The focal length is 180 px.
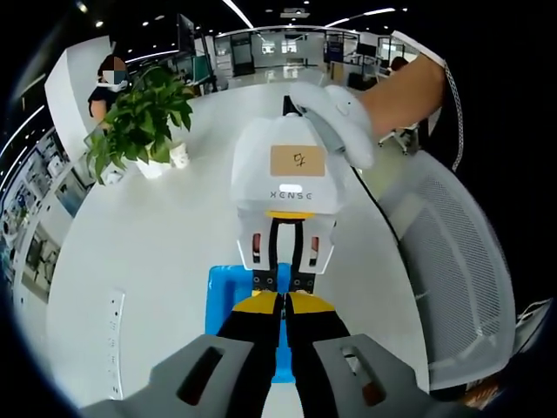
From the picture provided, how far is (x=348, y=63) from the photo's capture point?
137.44 inches

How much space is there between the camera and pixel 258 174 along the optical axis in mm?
86

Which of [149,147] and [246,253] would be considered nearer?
[246,253]

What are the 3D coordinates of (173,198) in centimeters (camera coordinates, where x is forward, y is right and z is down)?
(42.8, -28.9, -3.4)

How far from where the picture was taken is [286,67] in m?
4.231

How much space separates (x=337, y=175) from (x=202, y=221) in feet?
1.145

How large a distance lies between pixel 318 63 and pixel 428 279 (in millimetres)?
5803

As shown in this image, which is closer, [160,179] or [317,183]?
[317,183]

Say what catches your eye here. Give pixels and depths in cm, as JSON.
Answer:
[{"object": "container", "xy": [218, 295], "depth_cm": 24.6}]

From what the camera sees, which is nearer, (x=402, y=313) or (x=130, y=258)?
(x=402, y=313)

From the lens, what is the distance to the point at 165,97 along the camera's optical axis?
34.7cm

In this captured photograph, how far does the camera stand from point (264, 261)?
15.6 centimetres

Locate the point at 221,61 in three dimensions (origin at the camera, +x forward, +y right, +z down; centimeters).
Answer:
(400.4, -185.0, -456.0)

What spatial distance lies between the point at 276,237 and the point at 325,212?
0.260ft

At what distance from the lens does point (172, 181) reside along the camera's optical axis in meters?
0.477

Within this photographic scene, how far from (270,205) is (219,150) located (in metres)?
0.552

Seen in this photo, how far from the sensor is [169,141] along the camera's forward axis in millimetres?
412

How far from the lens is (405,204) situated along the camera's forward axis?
33.4 centimetres
